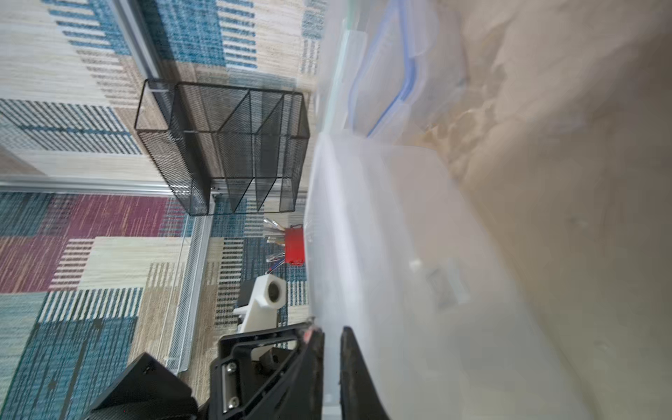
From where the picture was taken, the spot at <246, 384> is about 17.4 centimeters away.
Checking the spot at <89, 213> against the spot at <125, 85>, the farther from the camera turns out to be the spot at <89, 213>.
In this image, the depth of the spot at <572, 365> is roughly 12.0 centimeters.
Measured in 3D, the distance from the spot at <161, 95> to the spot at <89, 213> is 51.8 centimeters.
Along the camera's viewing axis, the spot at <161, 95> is 48.4 centimeters out.
